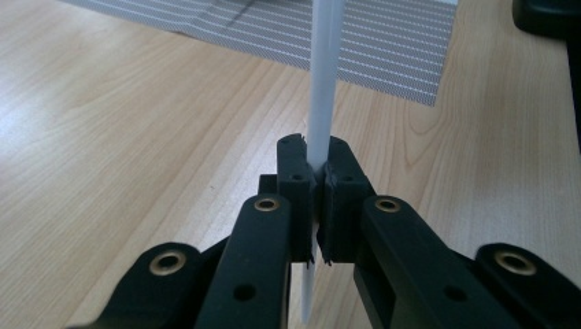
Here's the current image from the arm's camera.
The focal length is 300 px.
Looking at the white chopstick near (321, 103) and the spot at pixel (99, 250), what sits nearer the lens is the white chopstick near (321, 103).
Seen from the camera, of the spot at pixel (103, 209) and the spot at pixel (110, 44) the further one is the spot at pixel (110, 44).
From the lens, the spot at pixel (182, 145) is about 19.6 cm away.
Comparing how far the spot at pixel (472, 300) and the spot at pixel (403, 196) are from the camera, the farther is the spot at pixel (403, 196).
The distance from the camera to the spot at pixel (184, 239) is 16.2 cm.
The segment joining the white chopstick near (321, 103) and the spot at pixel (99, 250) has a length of 14.9 cm.
